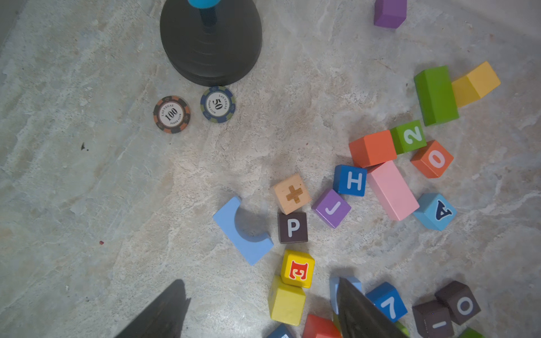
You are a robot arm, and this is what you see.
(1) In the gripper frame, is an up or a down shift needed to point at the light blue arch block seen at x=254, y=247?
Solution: To aim directly at the light blue arch block seen at x=254, y=247, the end effector must shift, in its own frame, down.
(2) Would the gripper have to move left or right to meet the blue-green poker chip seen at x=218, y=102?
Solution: Easy: left.
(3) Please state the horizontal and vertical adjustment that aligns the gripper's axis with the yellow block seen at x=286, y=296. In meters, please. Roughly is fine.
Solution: Aligning the claw with the yellow block seen at x=286, y=296 in the gripper frame takes 0.02 m right and 0.09 m down.
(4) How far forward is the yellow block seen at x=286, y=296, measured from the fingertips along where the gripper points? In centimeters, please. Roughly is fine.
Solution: 5 cm ahead.
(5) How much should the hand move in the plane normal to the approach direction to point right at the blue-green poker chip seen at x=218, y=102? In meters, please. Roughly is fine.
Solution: It's 0.05 m left and 0.06 m up in the gripper's frame.
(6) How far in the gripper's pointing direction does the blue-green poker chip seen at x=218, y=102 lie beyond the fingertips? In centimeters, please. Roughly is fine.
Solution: 16 cm along the approach axis.
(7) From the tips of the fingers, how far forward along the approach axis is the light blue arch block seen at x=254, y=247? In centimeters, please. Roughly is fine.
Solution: Around 7 cm forward.
